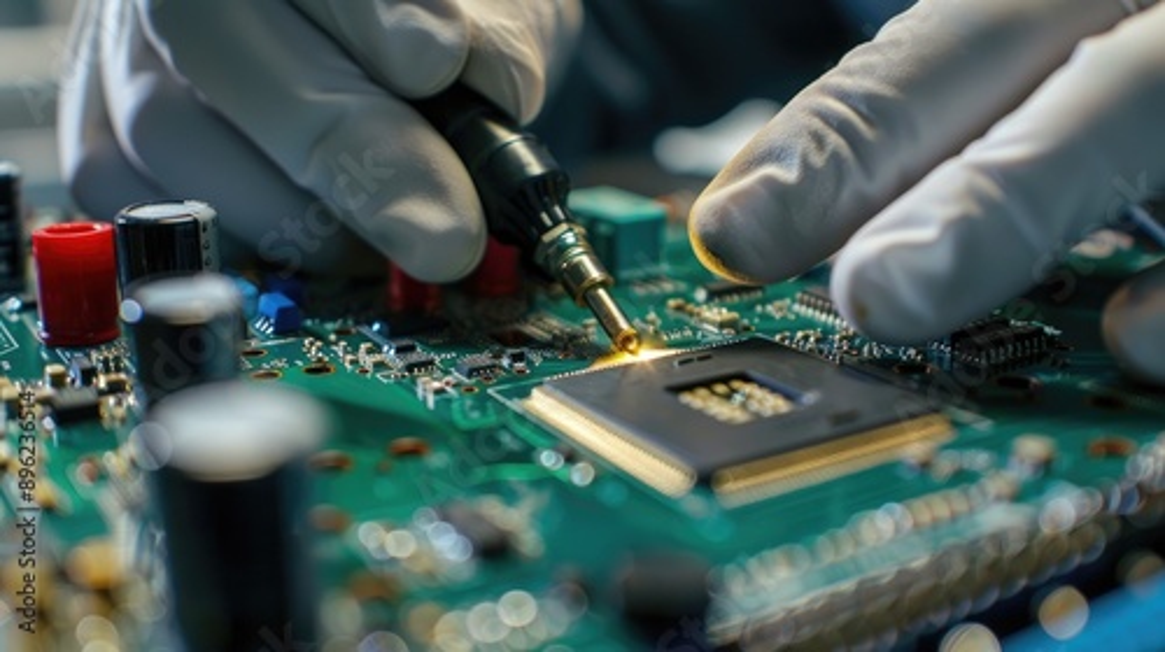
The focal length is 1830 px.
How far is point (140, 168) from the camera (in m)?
0.36
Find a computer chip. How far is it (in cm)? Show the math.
Position in the image: (735, 417)
Opposite edges: (530, 413), (949, 427)
Apparent span = √((949 - 530)² + (427 - 413)²) = 419 px
Real span ≈ 5.9 cm
Depth = focal length · real span / apparent span = 1830 · 5.9 / 419 = 25.8 cm
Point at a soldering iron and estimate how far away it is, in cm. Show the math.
Position in the image: (527, 199)
Opposite edges: (446, 89), (637, 350)
Apparent span = √((637 - 446)² + (350 - 89)²) = 323 px
Real span ≈ 5.5 cm
Depth = focal length · real span / apparent span = 1830 · 5.5 / 323 = 31.2 cm
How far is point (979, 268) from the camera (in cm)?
27.2
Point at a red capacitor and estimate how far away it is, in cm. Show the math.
Position in the image: (75, 282)
Opposite edges: (73, 222), (78, 345)
Apparent span = √((78 - 73)² + (345 - 222)²) = 123 px
Real span ≈ 2.1 cm
Depth = focal length · real span / apparent span = 1830 · 2.1 / 123 = 31.2 cm
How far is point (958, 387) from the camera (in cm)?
27.8
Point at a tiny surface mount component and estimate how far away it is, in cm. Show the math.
Position in the image: (996, 345)
Opposite edges: (933, 350), (1058, 341)
Apparent span = √((1058 - 933)² + (350 - 341)²) = 125 px
Real span ≈ 2.0 cm
Depth = focal length · real span / apparent span = 1830 · 2.0 / 125 = 29.3 cm
